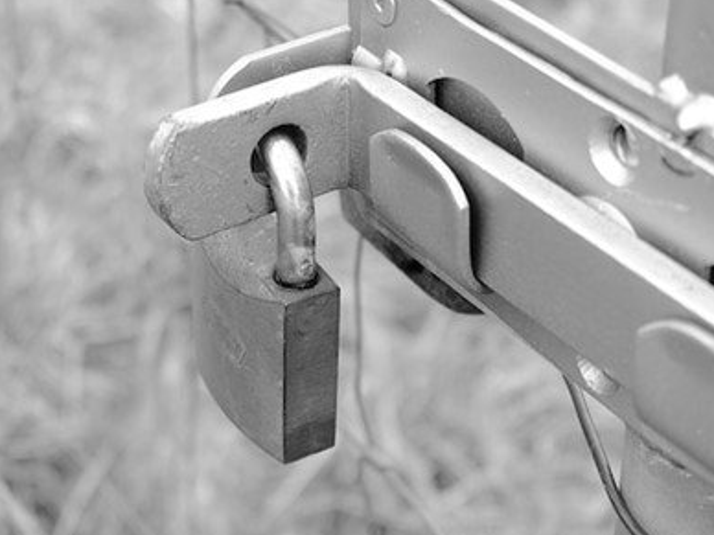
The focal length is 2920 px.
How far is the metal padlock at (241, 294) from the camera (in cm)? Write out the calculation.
Edge pixels: (272, 134), (293, 463)
True span ≈ 8.0 cm
Apparent span = √((293 - 272)² + (463 - 134)²) = 330 px
Depth = focal length × true span / apparent span = 2920 × 8.0 / 330 = 70.8 cm
